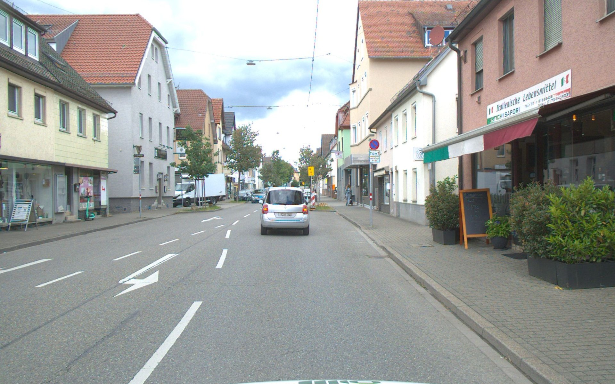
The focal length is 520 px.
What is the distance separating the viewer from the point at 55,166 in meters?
22.8

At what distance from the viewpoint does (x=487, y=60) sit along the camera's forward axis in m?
13.2

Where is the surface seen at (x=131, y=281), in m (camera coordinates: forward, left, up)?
(8.49, 2.97, -1.45)

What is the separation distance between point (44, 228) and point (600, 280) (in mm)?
19777

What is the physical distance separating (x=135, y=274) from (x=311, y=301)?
385 centimetres

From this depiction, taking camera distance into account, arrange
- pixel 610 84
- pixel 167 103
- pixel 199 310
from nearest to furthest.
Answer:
pixel 199 310 → pixel 610 84 → pixel 167 103

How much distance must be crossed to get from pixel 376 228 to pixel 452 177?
3.48m

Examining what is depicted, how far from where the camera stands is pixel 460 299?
6.90 meters

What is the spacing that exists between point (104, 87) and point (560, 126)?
30223 mm

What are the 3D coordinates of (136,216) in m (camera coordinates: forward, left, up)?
(31.08, 10.59, -1.56)

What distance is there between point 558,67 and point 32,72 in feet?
61.2

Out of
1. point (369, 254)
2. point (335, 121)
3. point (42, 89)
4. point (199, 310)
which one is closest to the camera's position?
point (199, 310)

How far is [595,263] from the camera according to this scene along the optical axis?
7.19 meters

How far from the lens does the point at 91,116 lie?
27.2 m

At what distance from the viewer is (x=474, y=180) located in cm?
1431

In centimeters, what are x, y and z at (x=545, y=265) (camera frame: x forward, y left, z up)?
(798, -359, -113)

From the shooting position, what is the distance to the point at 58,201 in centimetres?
2289

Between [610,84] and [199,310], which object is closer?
[199,310]

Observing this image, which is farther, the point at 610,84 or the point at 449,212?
the point at 449,212

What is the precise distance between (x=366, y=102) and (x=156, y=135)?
15909 mm

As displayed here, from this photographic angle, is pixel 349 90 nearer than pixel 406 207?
No

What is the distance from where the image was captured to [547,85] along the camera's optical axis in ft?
32.8

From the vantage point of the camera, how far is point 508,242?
11289 millimetres
